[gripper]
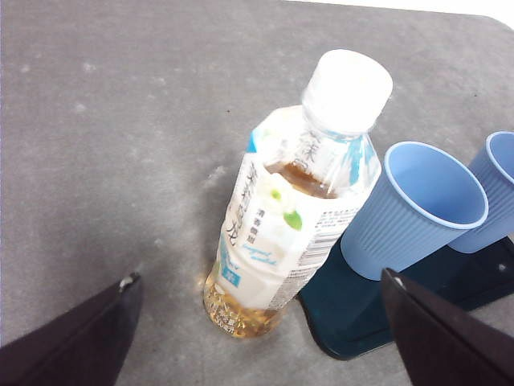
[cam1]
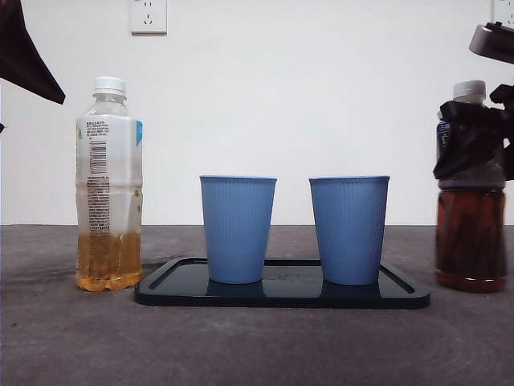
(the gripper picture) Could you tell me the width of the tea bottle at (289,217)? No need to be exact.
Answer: 57 mm.
